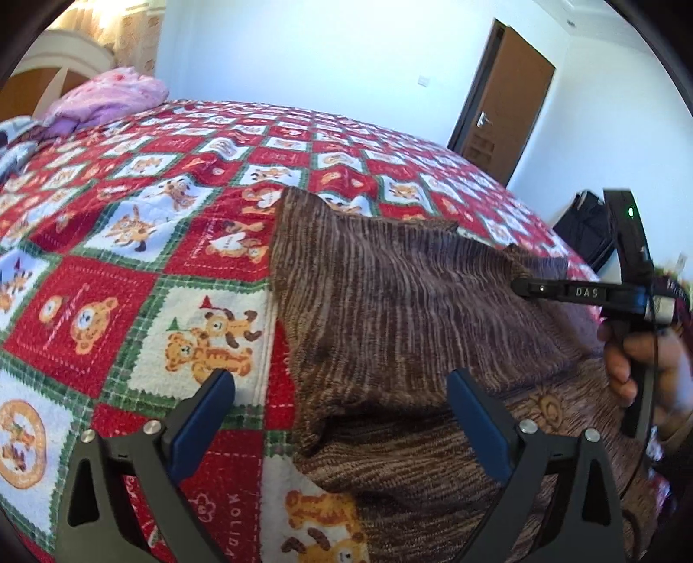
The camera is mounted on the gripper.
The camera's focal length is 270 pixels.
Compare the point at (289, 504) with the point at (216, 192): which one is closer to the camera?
the point at (289, 504)

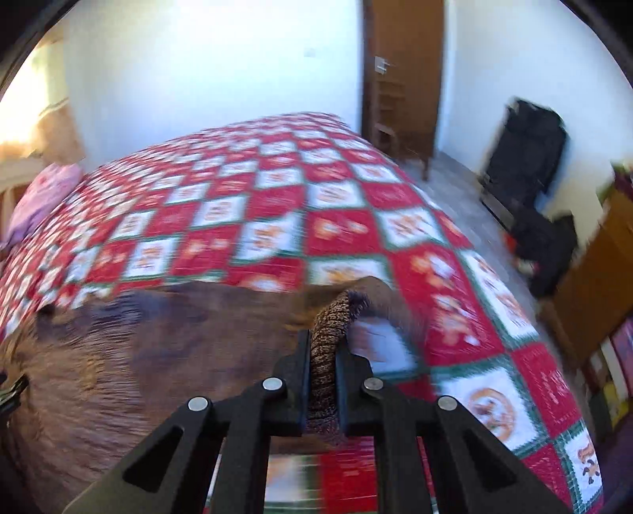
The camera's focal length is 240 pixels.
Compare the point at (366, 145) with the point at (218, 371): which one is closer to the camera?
the point at (218, 371)

